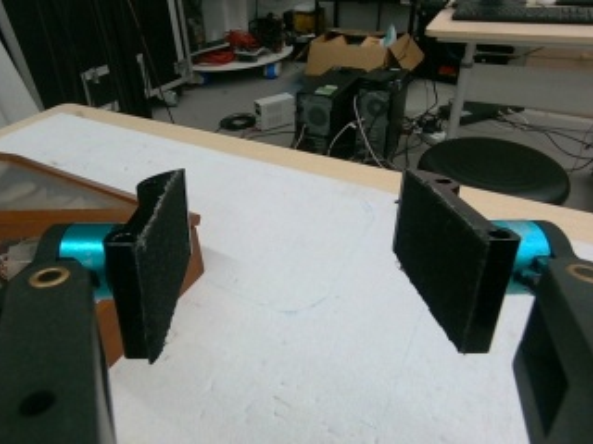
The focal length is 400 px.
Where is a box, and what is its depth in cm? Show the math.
Pixel: (349, 49)
Opposite edges: (311, 52), (418, 46)
Apparent size = √((418 - 311)² + (52 - 46)²) = 107 px
Actual size ≈ 67.0 cm
Depth = focal length × actual size / apparent size = 400 × 67.0 / 107 = 250.5 cm
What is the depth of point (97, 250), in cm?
8.1
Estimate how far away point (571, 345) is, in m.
0.058
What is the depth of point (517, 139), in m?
1.932
